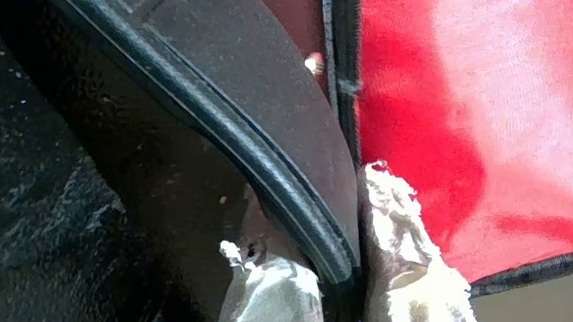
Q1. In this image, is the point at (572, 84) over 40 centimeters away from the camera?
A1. no

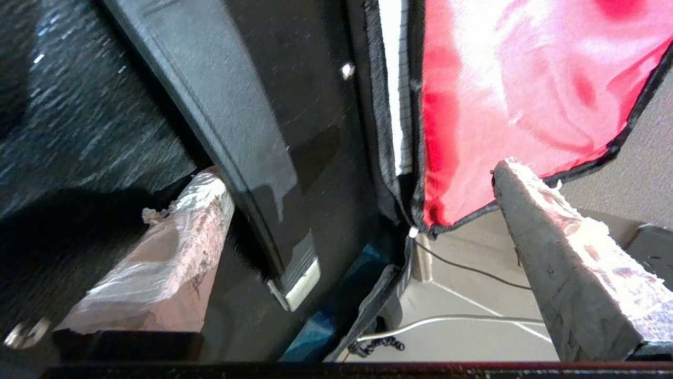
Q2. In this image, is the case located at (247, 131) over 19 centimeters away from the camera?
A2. no

